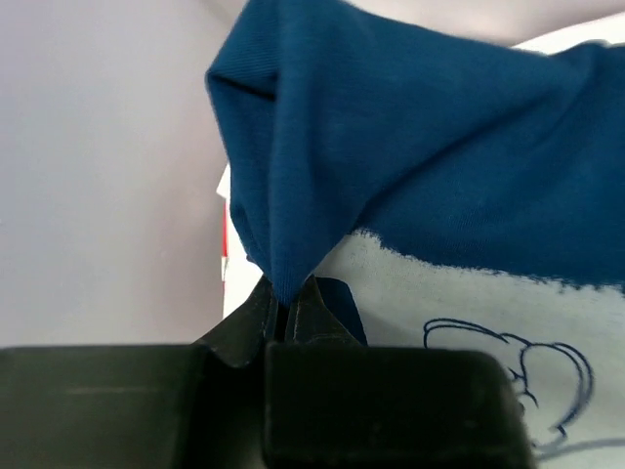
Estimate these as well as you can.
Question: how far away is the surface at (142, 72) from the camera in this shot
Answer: 240 millimeters.

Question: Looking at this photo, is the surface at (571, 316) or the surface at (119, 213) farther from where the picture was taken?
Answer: The surface at (119, 213).

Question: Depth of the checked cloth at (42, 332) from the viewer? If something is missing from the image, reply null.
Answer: null

